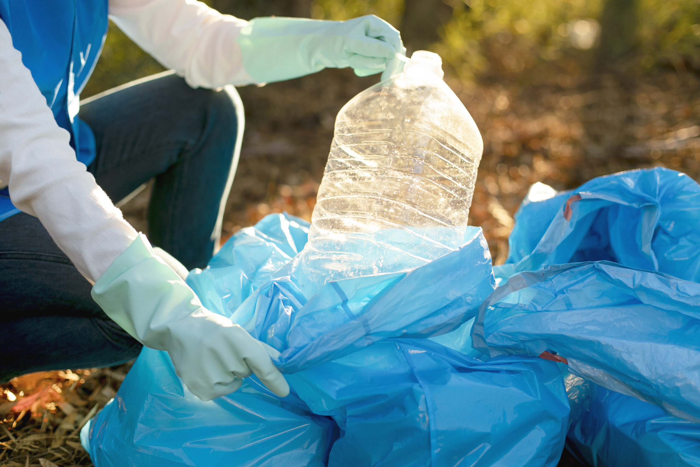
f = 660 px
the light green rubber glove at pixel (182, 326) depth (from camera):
0.695 meters
